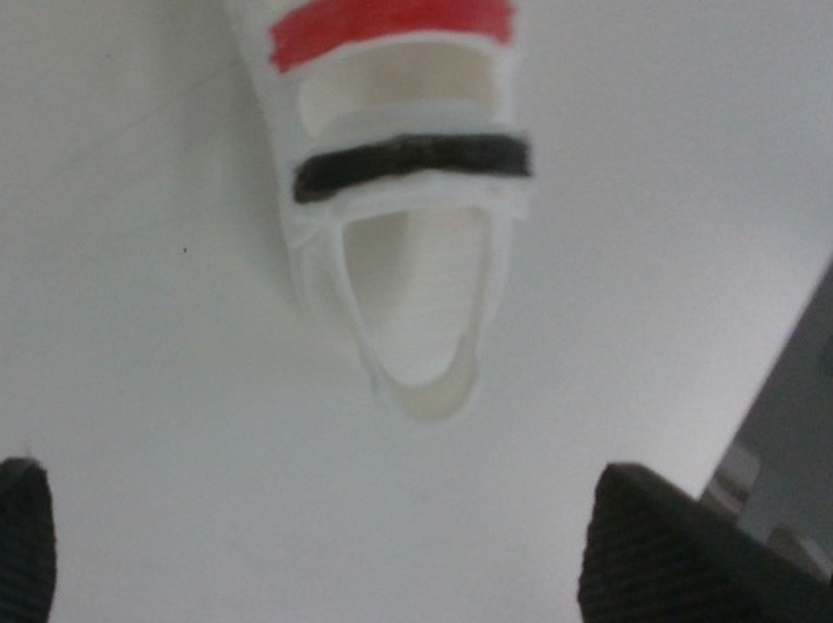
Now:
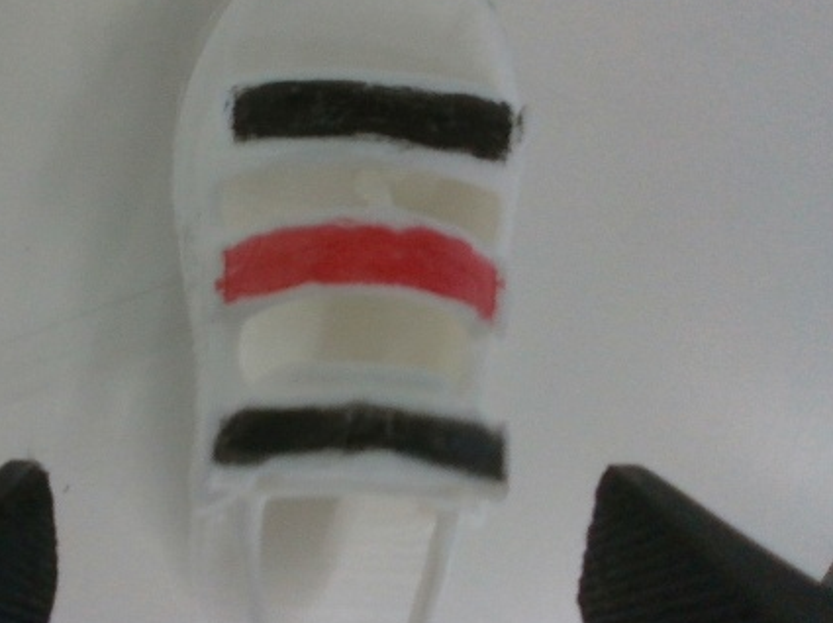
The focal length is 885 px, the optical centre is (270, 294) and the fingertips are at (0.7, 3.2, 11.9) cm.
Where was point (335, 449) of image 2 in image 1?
[389, 175]
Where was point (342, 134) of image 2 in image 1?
out of view
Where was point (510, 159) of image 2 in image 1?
out of view
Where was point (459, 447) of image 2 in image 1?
[490, 156]
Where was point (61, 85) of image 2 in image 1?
out of view
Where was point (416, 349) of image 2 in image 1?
[445, 83]
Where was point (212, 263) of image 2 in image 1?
[263, 41]
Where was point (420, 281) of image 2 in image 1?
[439, 23]
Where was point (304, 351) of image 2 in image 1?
[354, 102]
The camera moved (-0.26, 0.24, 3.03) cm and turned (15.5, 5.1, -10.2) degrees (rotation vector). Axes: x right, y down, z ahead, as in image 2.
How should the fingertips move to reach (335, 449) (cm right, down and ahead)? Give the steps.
In image 1: (389, 175)
Lens distortion: small
Without the rotation = (389, 175) rotated by (-15.5, -5.1, 10.2) degrees = (307, 431)
Disparity in x = 307 - 335 = -28 px
Pixels from centre = 307 - 270 = 37 px
Depth = (focal length * move right - pixels from centre * move ahead) / disparity = (885 * (-0.26) - 37 * 3.03) / (-28) = (-230.1 - 112.11) / (-28) = -342.21 / (-28) = 12.2 cm
Right of the camera = (x - centre x) * depth / focal length = (335 - 270) * 12.2 / 885 = 0.9 cm
Down from the camera = (y - centre y) * depth / focal length = (449 - 294) * 12.2 / 885 = 2.1 cm
From the fingertips = (right, down, depth) - fingertips = (0.9, 2.1, 12.2) - (0.7, 3.2, 11.9) = (0.2, -1.1, 0.3) cm
Would the fingertips close on that exact spot? maybe
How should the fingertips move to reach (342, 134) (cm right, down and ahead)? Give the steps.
In image 1: out of view, so can't triangulate
Estimated depth ≈ 12.7 cm
Right of the camera = (x - centre x) * depth / focal length = (342 - 270) * 12.7 / 885 = 1.0 cm
Down from the camera = (y - centre y) * depth / focal length = (134 - 294) * 12.7 / 885 = -2.3 cm
From the fingertips = (right, down, depth) - fingertips = (1.0, -2.3, 12.7) - (0.7, 3.2, 11.9) = (0.3, -5.5, 0.8) cm
Would the fingertips close on that exact spot? no
